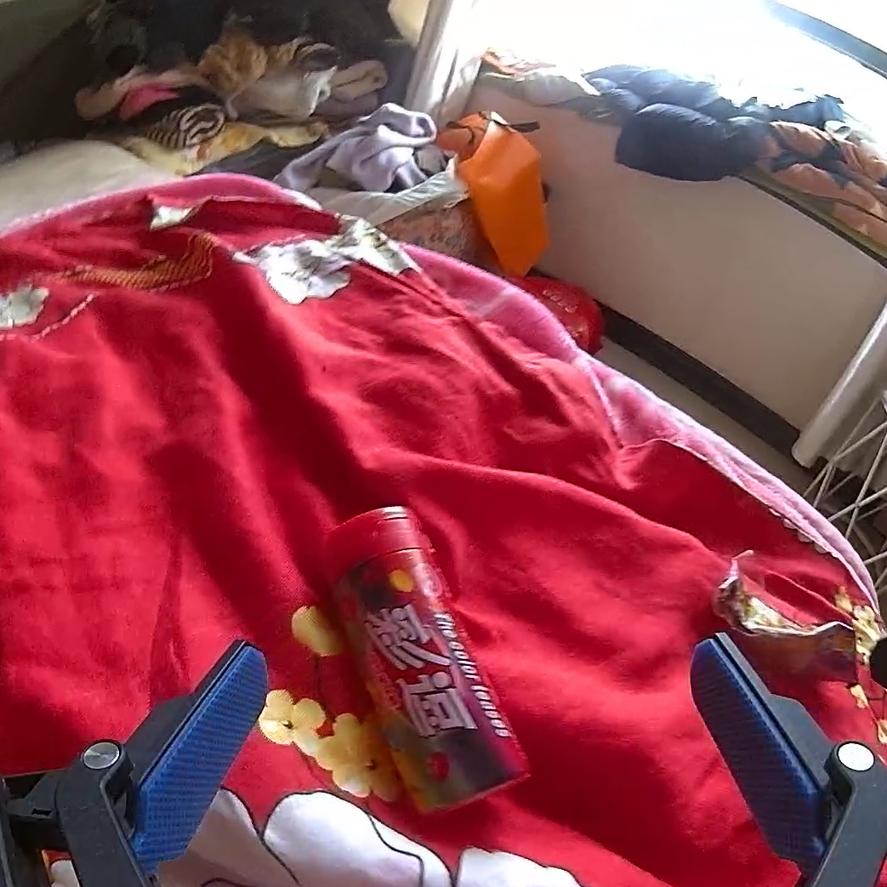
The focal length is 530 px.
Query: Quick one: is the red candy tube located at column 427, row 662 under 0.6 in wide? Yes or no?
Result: No.
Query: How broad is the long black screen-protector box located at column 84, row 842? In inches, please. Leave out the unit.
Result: Not in frame.
